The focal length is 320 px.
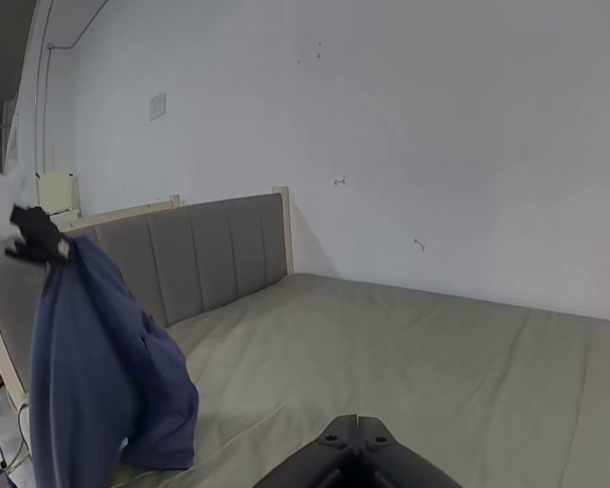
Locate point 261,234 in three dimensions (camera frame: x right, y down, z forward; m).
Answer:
(-0.175, -0.041, 1.276)

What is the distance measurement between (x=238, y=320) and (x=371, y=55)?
105.7 centimetres

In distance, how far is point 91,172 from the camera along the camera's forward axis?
121.21 inches

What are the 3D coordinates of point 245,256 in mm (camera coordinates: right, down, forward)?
(-227, 45, 1208)

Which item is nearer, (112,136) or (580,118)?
(580,118)

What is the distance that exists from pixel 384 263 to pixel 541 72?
0.904 m

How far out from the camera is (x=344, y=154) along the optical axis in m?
1.227

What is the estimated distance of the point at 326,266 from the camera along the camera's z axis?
1.370m

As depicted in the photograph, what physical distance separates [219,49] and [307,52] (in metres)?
0.634

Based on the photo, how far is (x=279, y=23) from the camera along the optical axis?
129.1 centimetres

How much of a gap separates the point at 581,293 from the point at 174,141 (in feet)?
7.355

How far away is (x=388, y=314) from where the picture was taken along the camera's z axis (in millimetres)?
919

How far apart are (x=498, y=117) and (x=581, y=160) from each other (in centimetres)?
30.0

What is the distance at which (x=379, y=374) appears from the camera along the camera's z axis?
611 millimetres

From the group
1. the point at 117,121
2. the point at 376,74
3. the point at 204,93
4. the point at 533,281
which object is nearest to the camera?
the point at 533,281

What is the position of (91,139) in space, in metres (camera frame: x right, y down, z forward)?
(-2.401, -1.218, 2.974)

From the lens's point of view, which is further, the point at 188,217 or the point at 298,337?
the point at 188,217

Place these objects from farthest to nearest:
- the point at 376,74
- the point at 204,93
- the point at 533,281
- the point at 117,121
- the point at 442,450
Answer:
1. the point at 117,121
2. the point at 204,93
3. the point at 376,74
4. the point at 533,281
5. the point at 442,450

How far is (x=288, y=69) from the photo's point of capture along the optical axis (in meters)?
1.310

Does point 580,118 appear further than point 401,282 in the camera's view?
No

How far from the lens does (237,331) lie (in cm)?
87.4

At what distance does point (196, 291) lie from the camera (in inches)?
40.07

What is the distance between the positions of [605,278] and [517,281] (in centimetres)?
31.7
